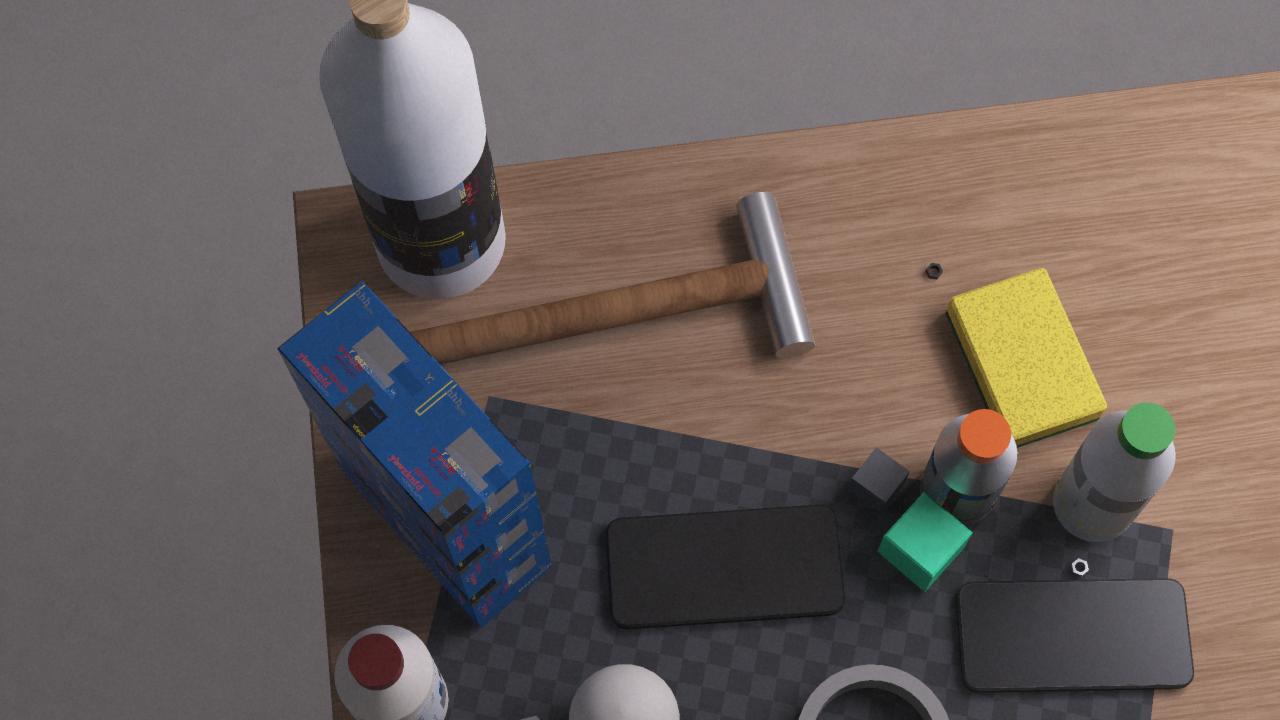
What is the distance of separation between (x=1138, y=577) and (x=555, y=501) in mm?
374

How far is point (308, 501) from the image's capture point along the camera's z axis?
223.7 cm

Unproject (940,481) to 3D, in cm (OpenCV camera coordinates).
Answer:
(18.4, 7.4, 119.6)

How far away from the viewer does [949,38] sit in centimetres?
243.8

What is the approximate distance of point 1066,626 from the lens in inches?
48.04

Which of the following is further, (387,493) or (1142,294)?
(1142,294)

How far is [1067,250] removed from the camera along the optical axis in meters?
1.319

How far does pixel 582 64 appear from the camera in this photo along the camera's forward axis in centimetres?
243.1

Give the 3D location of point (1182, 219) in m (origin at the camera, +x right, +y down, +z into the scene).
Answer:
(0.367, -0.095, 1.326)

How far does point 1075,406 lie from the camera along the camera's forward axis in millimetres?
1253

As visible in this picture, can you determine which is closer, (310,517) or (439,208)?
(439,208)

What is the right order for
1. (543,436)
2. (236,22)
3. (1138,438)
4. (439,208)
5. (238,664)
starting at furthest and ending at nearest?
(236,22) → (238,664) → (543,436) → (439,208) → (1138,438)

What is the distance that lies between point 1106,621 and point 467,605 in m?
0.397

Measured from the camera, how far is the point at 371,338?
1.062 m

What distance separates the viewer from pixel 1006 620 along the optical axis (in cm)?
122.2

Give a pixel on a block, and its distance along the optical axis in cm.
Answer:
(924, 541), 120.9 cm

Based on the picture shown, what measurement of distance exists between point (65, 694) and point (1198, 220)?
1394mm

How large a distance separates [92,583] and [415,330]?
1.052 meters

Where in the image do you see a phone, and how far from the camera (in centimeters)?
(1074, 635), 121.8 centimeters
